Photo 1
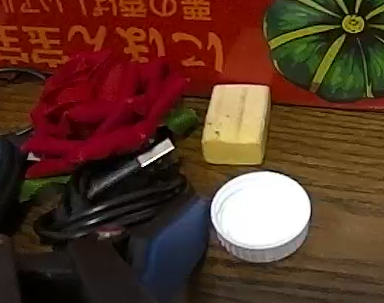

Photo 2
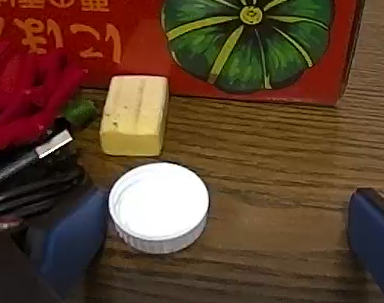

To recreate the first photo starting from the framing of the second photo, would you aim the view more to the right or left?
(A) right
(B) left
(B) left
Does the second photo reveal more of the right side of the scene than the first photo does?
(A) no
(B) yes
(B) yes
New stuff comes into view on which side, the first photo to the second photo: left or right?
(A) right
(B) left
(A) right
